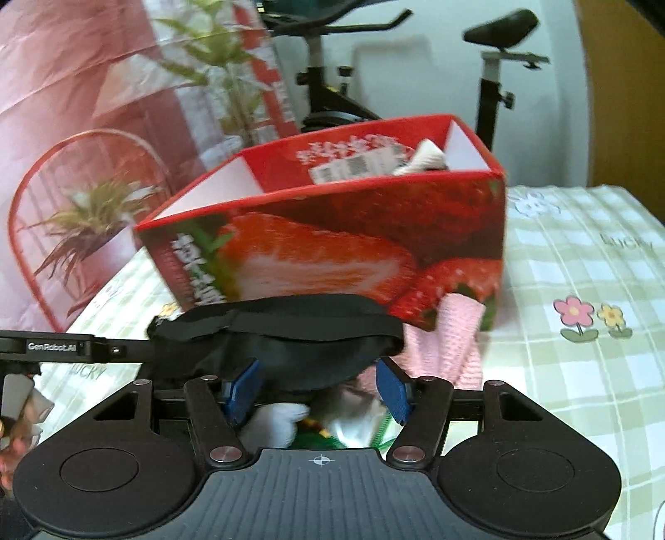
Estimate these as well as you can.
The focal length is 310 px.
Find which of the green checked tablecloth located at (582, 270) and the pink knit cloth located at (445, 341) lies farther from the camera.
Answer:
the green checked tablecloth
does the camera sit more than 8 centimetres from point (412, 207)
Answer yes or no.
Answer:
yes
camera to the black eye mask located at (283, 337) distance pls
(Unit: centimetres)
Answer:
17.9 centimetres
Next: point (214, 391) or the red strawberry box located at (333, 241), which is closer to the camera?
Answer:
point (214, 391)
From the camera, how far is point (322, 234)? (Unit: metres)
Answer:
0.202 metres
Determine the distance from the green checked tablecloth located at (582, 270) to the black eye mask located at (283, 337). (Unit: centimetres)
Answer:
29.1 centimetres
